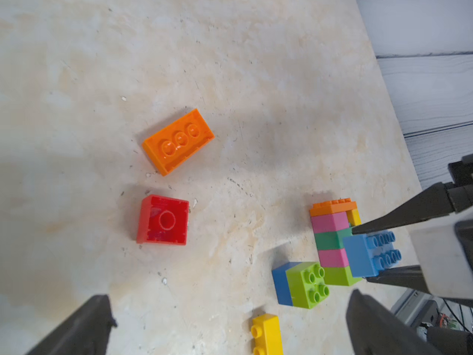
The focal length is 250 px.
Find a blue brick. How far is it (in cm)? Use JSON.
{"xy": [371, 253], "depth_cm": 20.4}
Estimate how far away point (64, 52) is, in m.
0.192
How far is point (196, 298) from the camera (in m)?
0.204
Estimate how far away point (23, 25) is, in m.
0.180
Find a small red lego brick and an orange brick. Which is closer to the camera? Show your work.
Small red lego brick: pixel (163, 212), depth ≈ 18.4 cm
Orange brick: pixel (171, 147), depth ≈ 21.3 cm
Depths: 18.4 < 21.3
Closer: small red lego brick
